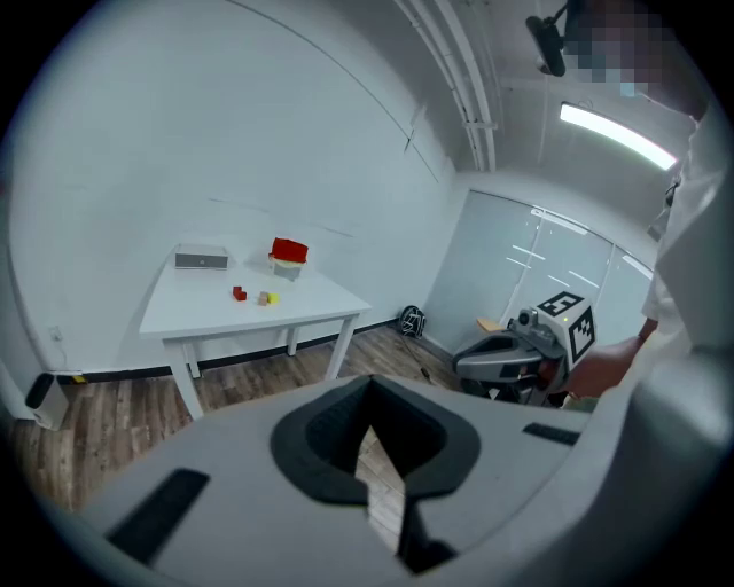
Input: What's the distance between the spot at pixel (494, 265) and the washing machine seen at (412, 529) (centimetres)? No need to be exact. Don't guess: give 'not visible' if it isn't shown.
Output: not visible
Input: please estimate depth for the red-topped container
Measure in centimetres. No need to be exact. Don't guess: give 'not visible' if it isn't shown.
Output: 78 cm.
